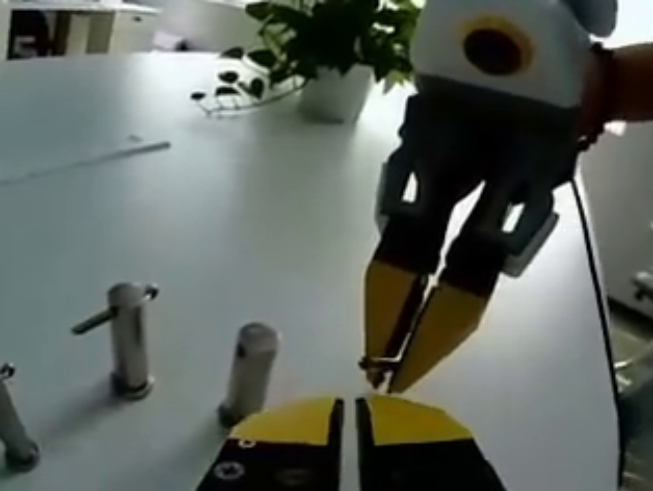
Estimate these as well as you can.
Measured in 3D, the distance from pixel (277,127) to pixel (387,317) is 62.0 centimeters.
Judging by eye, pixel (82,26) is 271.3 centimeters from the camera.
The actual distance between pixel (599,163) and pixel (82,26) is close to 367.1 centimeters.
From the lens, pixel (558,398) is about 29.8 centimeters away.
Seen from the camera, of pixel (271,23) and pixel (387,317) the further one is pixel (271,23).
Measured point to point, pixel (271,23) and pixel (163,440) are 69.4 centimeters apart.
